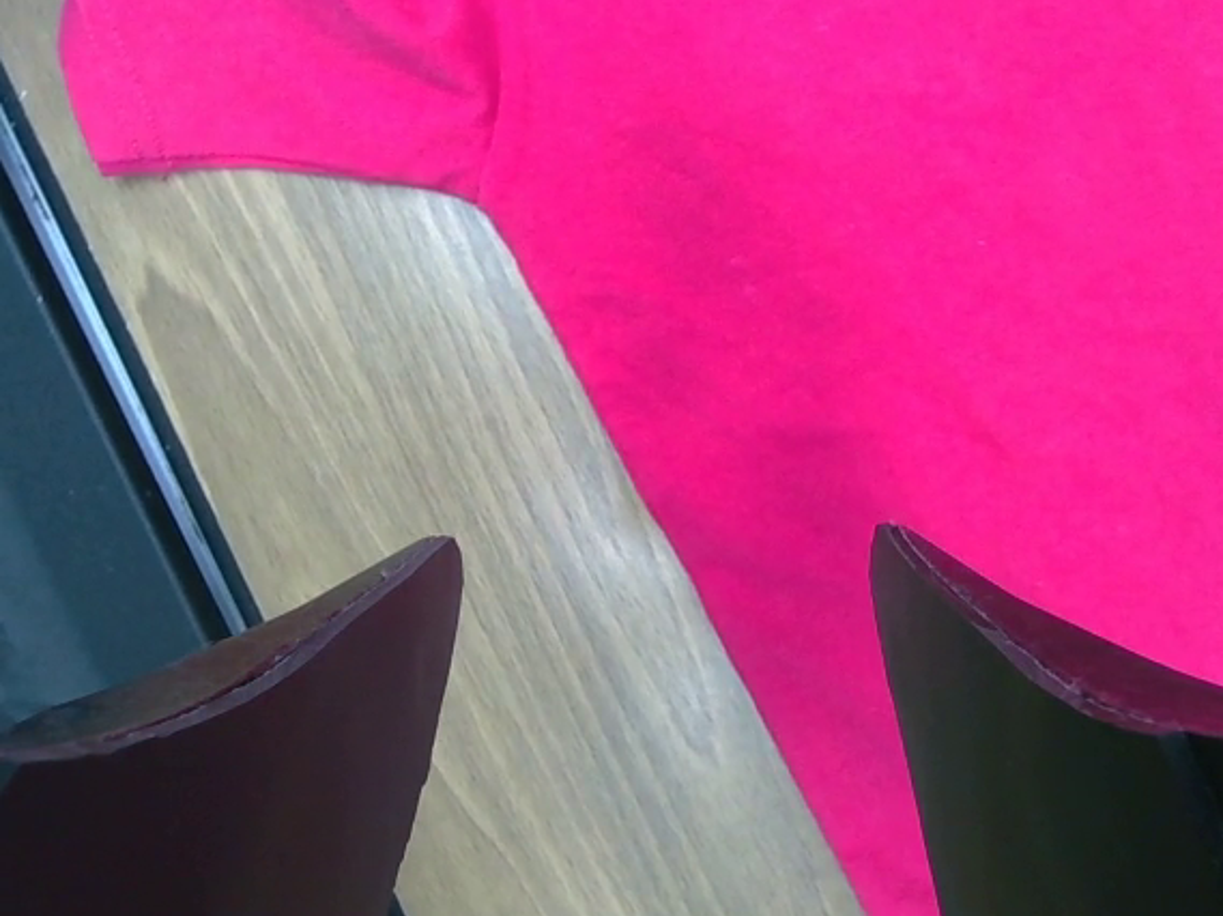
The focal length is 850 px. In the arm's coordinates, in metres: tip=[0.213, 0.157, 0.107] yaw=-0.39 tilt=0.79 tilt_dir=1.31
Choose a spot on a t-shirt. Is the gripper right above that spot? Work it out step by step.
T-shirt: pixel (957, 226)
Spot straight below the gripper: (710, 480)
Offset right in the image: about 0.061 m
Offset up in the image: about 0.064 m
Image right, in the arm's axes = (cos(yaw), sin(yaw)) = (cos(-0.39), sin(-0.39)) = (0.925, -0.380)
Image up, in the arm's axes = (-sin(yaw), cos(yaw)) = (0.380, 0.925)
Move = offset right * image right + offset up * image up = 0.061 * (0.925, -0.380) + 0.064 * (0.380, 0.925) = (0.081, 0.036) m
New position = tip + move = (0.213, 0.157) + (0.081, 0.036) = (0.294, 0.193) m
Distance to move = sqrt(0.081^2 + 0.036^2) = 0.089 m
Lined up (within 0.02 m)? 0.089 >= 0.02, so no
